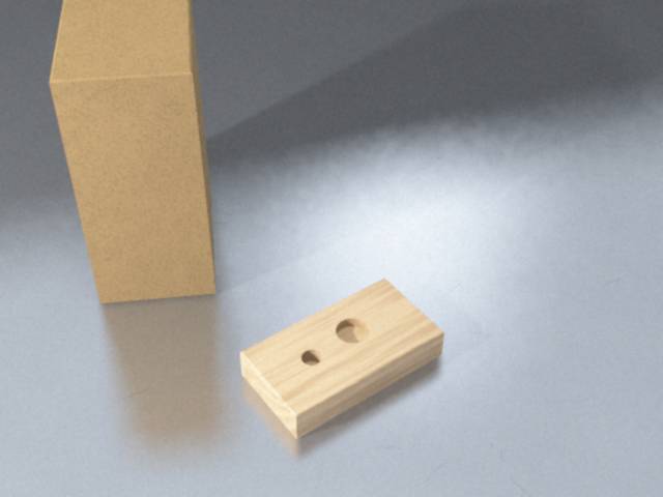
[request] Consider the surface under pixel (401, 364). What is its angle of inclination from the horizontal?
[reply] about 90 degrees
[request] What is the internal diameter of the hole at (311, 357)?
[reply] about 0.8 centimetres
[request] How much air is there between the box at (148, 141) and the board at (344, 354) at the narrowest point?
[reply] about 4.7 centimetres
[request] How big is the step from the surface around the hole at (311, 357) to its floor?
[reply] about 0.7 centimetres
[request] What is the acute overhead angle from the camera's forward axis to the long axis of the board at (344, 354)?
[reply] about 54 degrees
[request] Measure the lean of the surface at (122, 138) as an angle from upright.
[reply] about 0 degrees
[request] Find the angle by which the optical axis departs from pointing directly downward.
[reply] about 48 degrees
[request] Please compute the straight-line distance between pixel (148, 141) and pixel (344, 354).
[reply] about 11.6 centimetres
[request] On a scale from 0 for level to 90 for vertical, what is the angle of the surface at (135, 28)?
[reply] about 0 degrees
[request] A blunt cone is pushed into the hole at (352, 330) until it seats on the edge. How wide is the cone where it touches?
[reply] about 1.4 centimetres
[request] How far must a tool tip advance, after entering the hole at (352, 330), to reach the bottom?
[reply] about 0.5 centimetres
